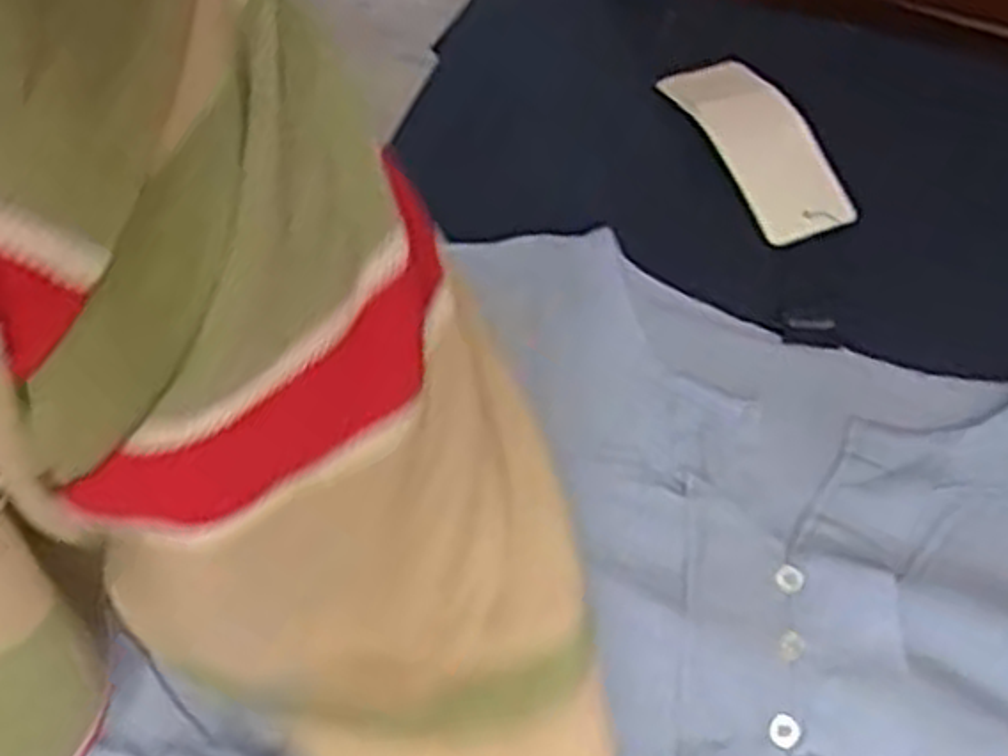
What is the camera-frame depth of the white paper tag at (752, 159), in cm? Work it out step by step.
Edge pixels: (704, 67), (824, 235)
Real size parallel to the image plane ≈ 10.0 cm
Size in pixels = √((824 − 704)² + (235 − 67)²) = 206 px
Focal length ≈ 1190 px
Depth = focal length × real size ÷ size in pixels = 1190 × 10.0 ÷ 206 = 57.8 cm
